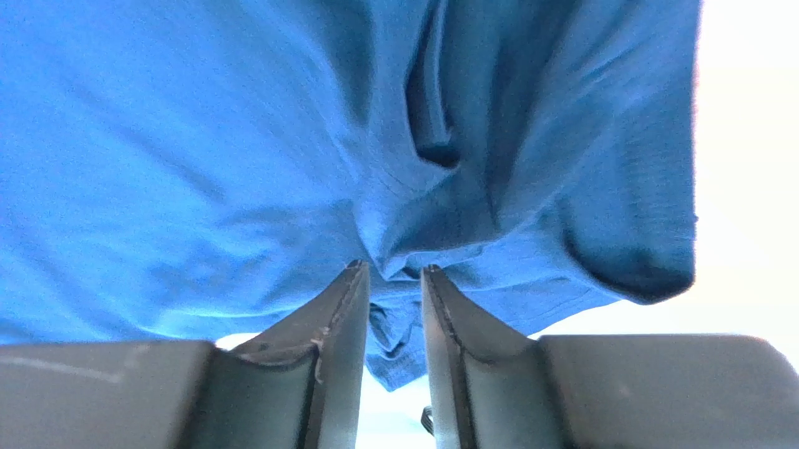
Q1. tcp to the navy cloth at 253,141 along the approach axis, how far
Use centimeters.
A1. approximately 5.8 cm

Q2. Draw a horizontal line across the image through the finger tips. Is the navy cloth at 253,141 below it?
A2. no

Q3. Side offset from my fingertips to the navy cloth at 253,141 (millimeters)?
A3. left 62 mm

